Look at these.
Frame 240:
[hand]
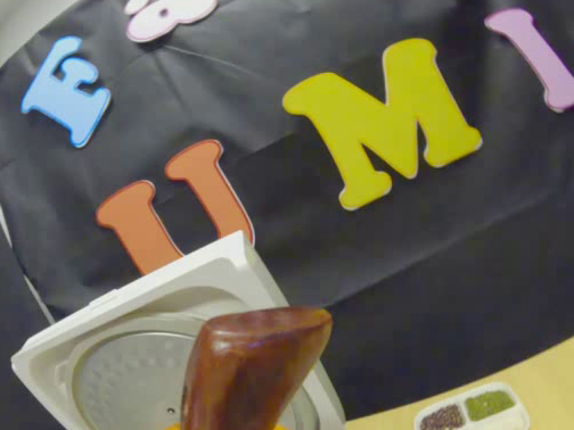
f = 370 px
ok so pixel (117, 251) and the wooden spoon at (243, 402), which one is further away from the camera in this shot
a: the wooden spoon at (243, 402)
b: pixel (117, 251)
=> b
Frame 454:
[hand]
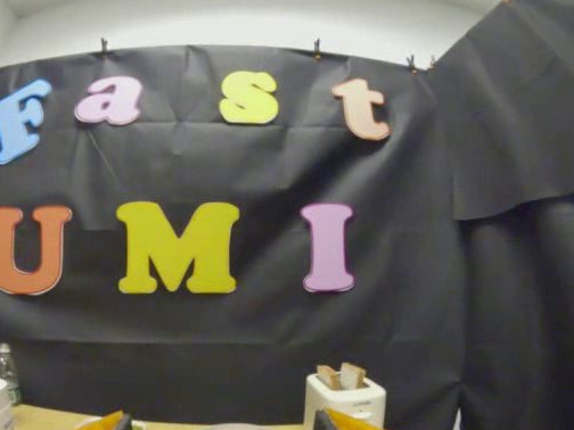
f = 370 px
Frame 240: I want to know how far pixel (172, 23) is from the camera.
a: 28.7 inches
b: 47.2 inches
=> a
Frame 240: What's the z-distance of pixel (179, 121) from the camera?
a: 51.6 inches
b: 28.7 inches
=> b
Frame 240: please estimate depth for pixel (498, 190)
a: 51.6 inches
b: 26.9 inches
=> b
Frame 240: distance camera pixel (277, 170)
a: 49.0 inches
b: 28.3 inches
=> b
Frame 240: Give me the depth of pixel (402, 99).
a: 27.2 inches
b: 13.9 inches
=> a
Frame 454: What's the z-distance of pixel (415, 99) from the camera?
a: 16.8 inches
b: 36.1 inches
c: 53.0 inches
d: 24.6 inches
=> c
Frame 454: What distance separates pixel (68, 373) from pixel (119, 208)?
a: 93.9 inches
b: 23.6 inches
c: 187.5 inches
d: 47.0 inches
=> b
